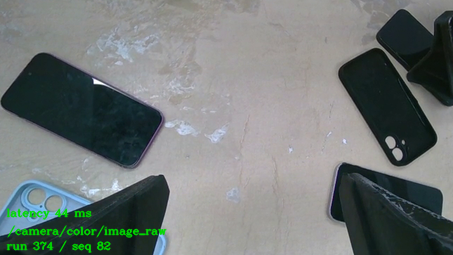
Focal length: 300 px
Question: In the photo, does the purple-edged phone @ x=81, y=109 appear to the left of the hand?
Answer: yes

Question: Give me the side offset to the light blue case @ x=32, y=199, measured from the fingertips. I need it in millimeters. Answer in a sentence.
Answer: Measured sideways from the fingers, the position of the light blue case @ x=32, y=199 is 223 mm to the left.

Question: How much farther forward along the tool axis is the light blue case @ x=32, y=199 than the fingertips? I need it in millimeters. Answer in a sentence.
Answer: Along the gripper's pointing direction, the light blue case @ x=32, y=199 lies ahead of the fingertips by 63 mm.

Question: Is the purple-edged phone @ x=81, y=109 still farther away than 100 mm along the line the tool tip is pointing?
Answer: yes

